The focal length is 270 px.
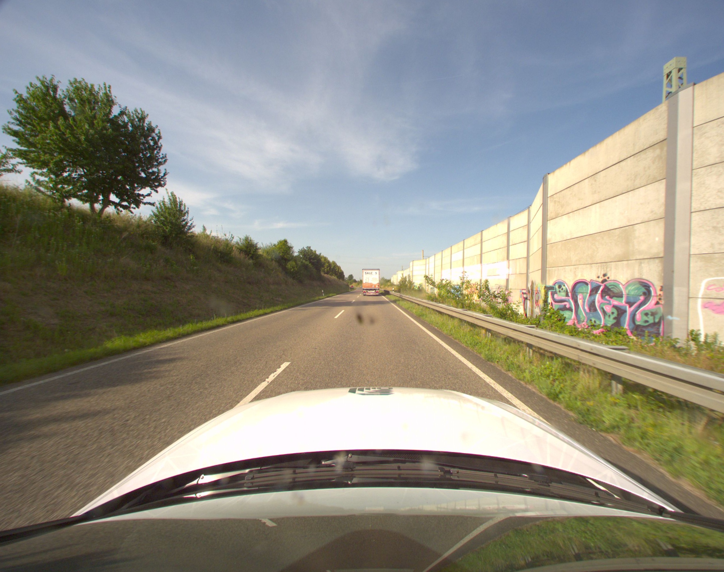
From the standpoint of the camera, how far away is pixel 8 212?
1097 centimetres

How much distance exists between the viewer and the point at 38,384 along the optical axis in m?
4.27

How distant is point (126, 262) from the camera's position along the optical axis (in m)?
13.3

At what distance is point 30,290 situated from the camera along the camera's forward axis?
843 cm

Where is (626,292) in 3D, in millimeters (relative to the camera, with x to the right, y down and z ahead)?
(7631, 225, 7977)

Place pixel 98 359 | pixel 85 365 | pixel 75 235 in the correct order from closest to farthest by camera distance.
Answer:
pixel 85 365, pixel 98 359, pixel 75 235

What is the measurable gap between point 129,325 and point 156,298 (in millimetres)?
3313

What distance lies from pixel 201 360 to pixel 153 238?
1682 cm

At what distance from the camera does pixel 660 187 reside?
711 cm

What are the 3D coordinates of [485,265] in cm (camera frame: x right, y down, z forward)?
(1020, -158, 2324)

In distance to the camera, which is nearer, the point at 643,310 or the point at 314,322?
the point at 643,310

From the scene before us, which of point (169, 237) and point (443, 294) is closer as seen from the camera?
point (443, 294)

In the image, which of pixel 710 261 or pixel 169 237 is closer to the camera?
pixel 710 261

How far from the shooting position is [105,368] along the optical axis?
16.7 ft

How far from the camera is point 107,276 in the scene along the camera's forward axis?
1148cm

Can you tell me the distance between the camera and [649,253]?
7351mm

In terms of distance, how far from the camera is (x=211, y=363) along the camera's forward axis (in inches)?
214

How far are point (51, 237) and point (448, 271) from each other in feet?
111

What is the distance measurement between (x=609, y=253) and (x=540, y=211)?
18.0ft

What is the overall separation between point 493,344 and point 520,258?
1358cm

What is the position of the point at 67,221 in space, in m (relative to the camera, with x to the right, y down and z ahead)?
(-14.68, -3.05, 13.28)

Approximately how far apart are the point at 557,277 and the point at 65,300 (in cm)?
1783

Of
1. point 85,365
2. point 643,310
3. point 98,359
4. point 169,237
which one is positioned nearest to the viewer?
point 85,365
